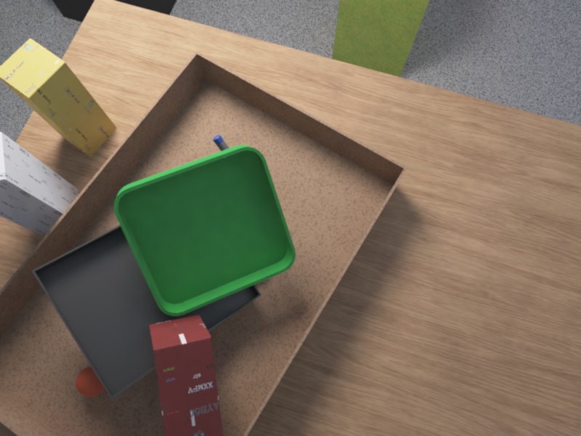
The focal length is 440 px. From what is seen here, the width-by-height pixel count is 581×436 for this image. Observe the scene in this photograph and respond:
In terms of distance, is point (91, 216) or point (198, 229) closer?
point (198, 229)

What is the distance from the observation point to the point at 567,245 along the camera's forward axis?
70.9 cm

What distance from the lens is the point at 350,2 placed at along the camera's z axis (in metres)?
1.573

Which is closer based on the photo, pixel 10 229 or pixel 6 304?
pixel 6 304

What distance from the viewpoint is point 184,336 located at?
1.759 feet

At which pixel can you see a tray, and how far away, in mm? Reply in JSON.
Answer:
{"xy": [206, 229], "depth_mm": 608}

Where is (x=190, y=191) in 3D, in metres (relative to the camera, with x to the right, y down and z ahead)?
(-0.135, -0.036, 0.589)

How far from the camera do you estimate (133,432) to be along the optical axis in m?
0.630

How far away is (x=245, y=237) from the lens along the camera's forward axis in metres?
0.628

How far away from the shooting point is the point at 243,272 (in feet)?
2.101

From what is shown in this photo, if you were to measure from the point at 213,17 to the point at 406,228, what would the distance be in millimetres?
1652

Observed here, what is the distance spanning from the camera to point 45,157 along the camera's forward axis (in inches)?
29.97

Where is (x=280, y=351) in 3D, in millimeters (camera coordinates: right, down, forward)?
(-15, 202, 661)

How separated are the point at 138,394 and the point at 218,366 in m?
0.123

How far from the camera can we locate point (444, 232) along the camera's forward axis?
717 millimetres

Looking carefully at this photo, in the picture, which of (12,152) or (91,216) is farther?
(91,216)

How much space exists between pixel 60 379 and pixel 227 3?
182.0 centimetres

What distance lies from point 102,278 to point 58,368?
17.6cm

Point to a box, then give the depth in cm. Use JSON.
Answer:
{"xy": [30, 189], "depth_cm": 58.5}
